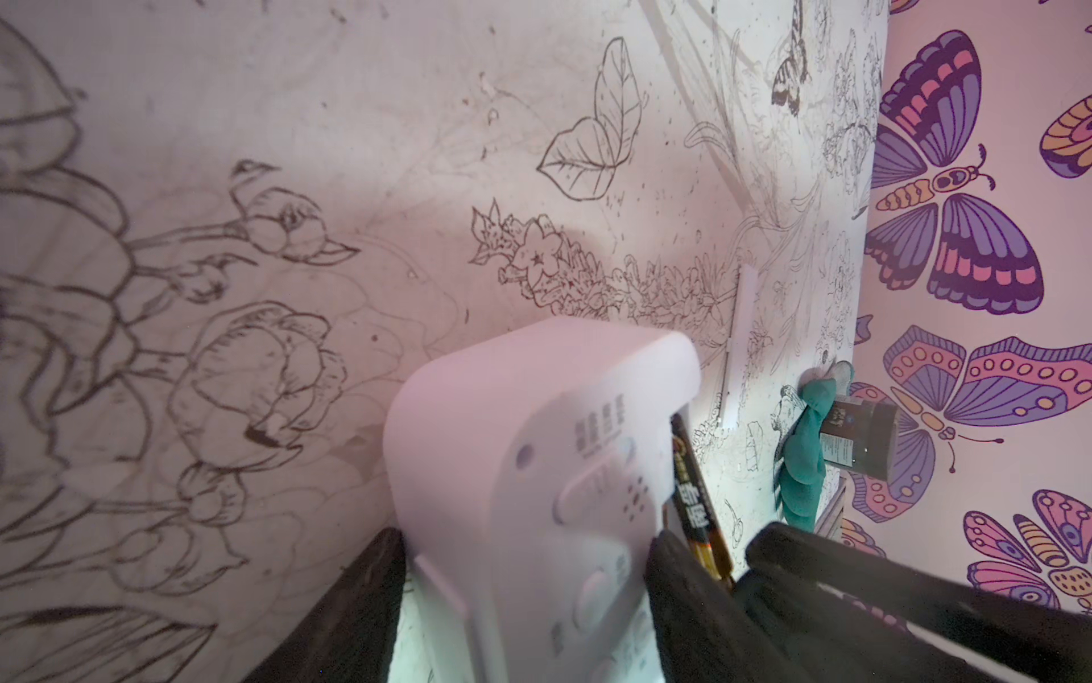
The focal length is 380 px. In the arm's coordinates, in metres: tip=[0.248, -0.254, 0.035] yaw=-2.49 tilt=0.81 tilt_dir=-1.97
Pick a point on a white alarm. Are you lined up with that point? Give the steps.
White alarm: pixel (529, 428)
Going straight down, the gripper lands at: (527, 552)
Gap right in the image ≈ -0.017 m
Gap up in the image ≈ 0.038 m
Image right, in the arm's axes = (cos(yaw), sin(yaw)) = (cos(-2.49), sin(-2.49)) = (-0.795, -0.606)
Image up, in the arm's axes = (-sin(yaw), cos(yaw)) = (0.606, -0.795)
Move = gap right × image right + gap up × image up = -0.017 × (-0.795, -0.606) + 0.038 × (0.606, -0.795) = (0.037, -0.020) m
Goal = tip + move = (0.248, -0.254) + (0.037, -0.020) = (0.285, -0.274) m
Distance to move = √(0.037² + (-0.020)²) = 0.042 m
Lined up (within 0.02 m)? 0.042 ≥ 0.02, so no
